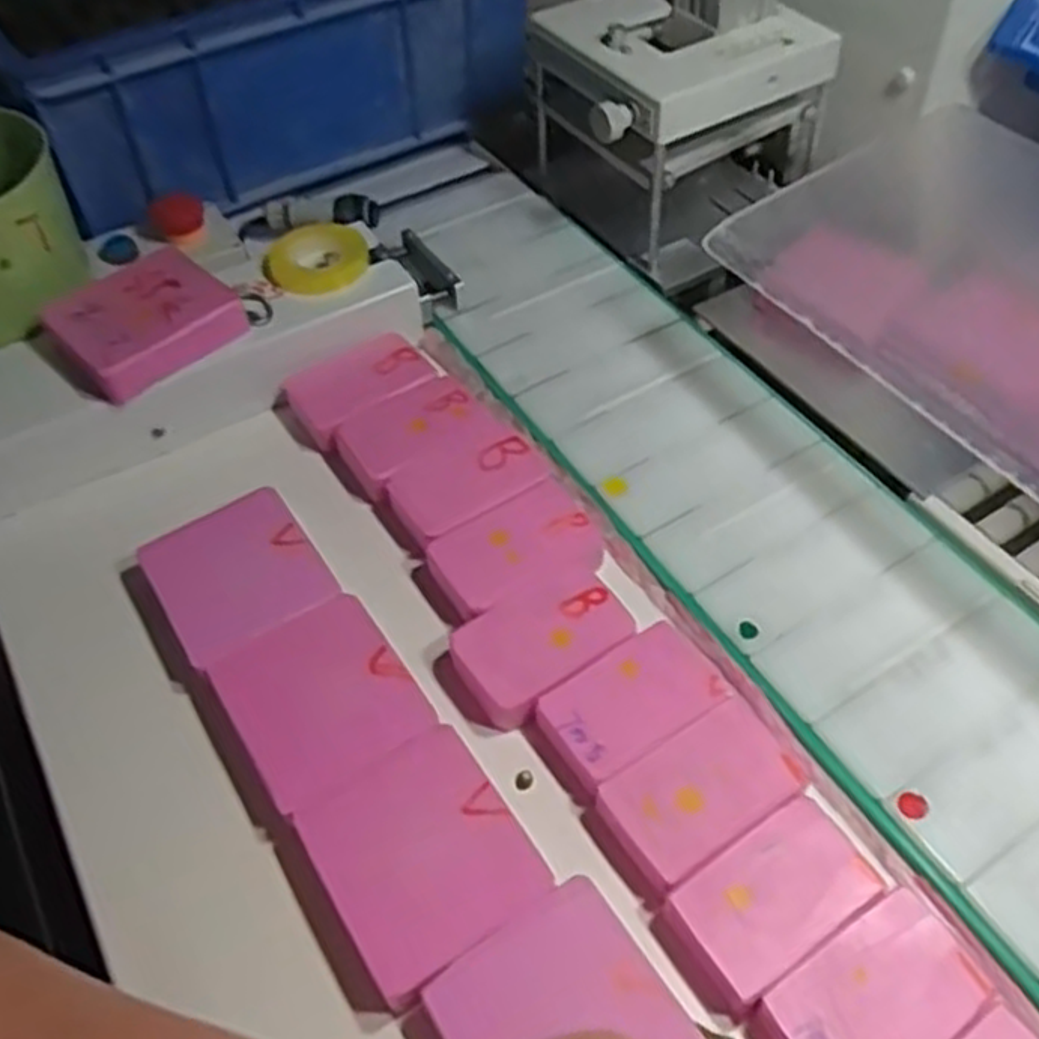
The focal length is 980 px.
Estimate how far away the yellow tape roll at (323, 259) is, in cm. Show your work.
Opposite edges: (262, 261), (370, 261)
True span ~ 5.9 cm
Apparent span = 370 - 262 = 108 px
Distance from the camera = focal length * true span / apparent span = 980 * 5.9 / 108 = 53.5 cm
